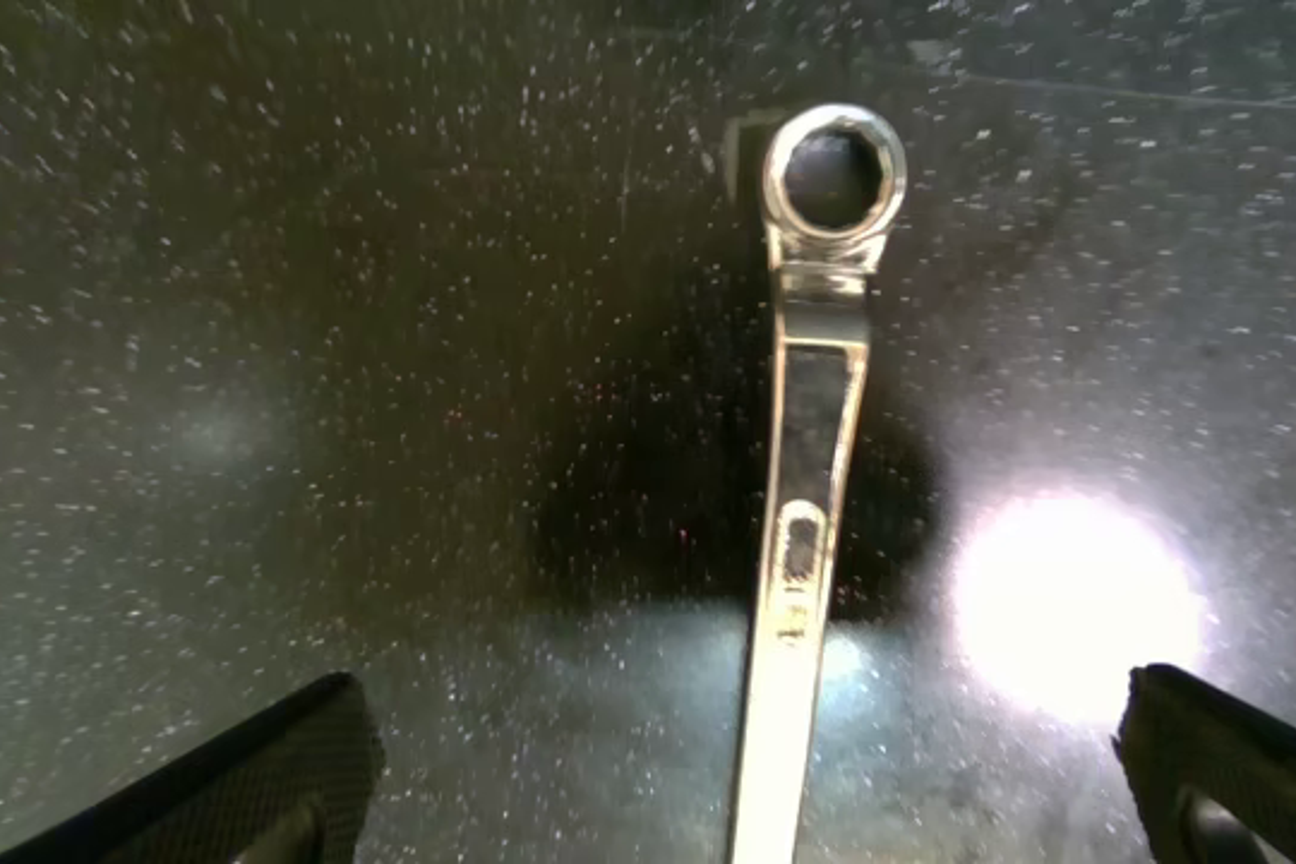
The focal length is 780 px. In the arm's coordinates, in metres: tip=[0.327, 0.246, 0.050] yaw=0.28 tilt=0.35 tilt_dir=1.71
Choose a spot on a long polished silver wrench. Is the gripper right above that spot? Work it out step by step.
Long polished silver wrench: at (795, 553)
Going straight down, the gripper lands at: (734, 604)
Offset right in the image ≈ 0.011 m
Offset up in the image ≈ 0.012 m
Image right, in the arm's axes = (cos(yaw), sin(yaw)) = (cos(0.28), sin(0.28)) = (0.961, 0.276)
Image up, in the arm's axes = (-sin(yaw), cos(yaw)) = (-0.276, 0.961)
Move = offset right × image right + offset up × image up = 0.011 × (0.961, 0.276) + 0.012 × (-0.276, 0.961) = (0.007, 0.015) m
New position = tip + move = (0.327, 0.246) + (0.007, 0.015) = (0.334, 0.261) m
Distance to move = √(0.007² + 0.015²) = 0.017 m
Lined up (within 0.02 m)? 0.017 < 0.02, so yes
